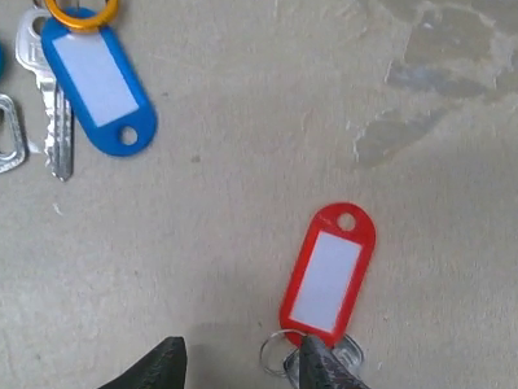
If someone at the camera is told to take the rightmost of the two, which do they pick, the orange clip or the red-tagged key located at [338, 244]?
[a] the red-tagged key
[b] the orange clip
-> a
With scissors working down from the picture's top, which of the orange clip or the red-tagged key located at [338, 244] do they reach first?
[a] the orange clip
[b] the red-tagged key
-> a
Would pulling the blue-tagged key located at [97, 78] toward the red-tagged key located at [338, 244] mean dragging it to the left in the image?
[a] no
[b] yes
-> a
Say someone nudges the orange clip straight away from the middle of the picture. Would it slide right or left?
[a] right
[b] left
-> b
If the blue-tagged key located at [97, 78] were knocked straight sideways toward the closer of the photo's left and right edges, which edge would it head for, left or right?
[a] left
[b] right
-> a
